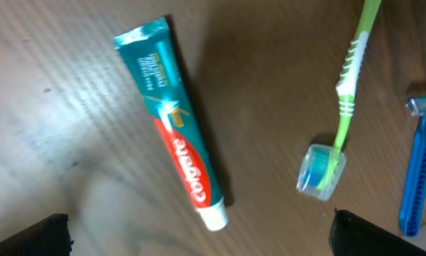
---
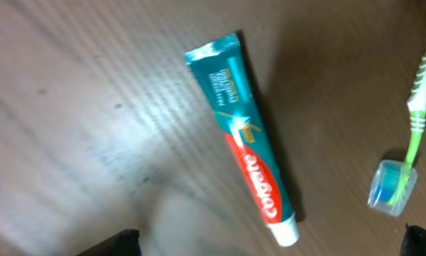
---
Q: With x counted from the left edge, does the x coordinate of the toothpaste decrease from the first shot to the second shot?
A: no
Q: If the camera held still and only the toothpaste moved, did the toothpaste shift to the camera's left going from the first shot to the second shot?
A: no
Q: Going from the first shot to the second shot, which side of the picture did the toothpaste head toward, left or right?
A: right
